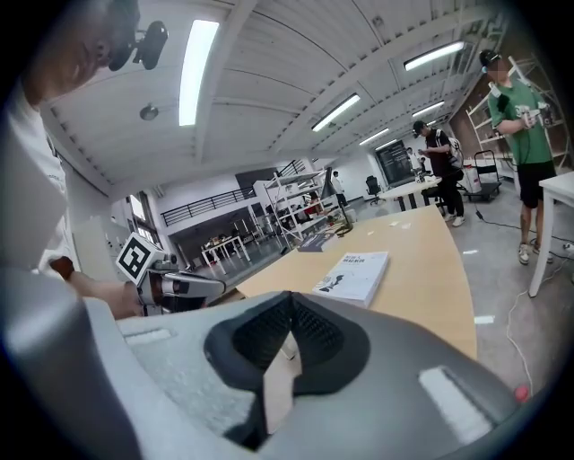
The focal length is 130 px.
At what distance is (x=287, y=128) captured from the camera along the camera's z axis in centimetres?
274.0

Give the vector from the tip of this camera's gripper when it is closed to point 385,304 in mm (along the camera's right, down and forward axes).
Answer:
(242, 141, 161)

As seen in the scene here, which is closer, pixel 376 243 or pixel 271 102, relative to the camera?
pixel 376 243

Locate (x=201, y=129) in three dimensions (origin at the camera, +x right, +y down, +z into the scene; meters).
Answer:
(-1.286, -1.390, 1.527)

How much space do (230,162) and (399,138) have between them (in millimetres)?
6995

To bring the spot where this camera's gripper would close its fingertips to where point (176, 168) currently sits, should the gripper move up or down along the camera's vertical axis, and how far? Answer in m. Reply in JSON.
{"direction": "up", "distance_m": 1.229}

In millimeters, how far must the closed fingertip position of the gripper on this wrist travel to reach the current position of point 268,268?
846

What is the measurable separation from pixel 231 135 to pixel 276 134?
3.566ft

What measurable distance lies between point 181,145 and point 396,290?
10.263ft

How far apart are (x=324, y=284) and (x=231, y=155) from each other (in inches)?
134.07

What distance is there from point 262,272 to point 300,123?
3.01 meters

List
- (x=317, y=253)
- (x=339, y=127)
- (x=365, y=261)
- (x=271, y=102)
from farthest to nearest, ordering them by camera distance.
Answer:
(x=339, y=127) > (x=271, y=102) > (x=317, y=253) > (x=365, y=261)

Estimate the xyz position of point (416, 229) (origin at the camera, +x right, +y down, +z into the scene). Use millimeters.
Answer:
(607, 19, 512)

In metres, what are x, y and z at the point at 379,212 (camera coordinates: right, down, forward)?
(2.862, -0.415, 3.860)

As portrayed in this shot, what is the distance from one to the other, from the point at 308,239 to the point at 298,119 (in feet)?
9.12

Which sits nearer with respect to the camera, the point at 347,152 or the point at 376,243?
the point at 376,243

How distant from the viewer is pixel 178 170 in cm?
222.4

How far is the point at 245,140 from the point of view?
2646 mm

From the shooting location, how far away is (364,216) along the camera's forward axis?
4.14 metres

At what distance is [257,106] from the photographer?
1807mm

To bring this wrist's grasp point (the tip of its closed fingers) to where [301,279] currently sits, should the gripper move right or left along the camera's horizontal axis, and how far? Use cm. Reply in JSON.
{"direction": "right", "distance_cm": 6.0}

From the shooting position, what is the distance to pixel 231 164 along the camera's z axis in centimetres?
293.4

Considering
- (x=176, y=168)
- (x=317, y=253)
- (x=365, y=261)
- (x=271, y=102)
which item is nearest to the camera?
(x=365, y=261)

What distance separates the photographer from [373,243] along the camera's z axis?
604 mm

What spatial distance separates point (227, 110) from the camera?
64.41 inches

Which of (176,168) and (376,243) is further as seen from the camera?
(176,168)

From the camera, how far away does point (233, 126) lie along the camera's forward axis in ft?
6.71
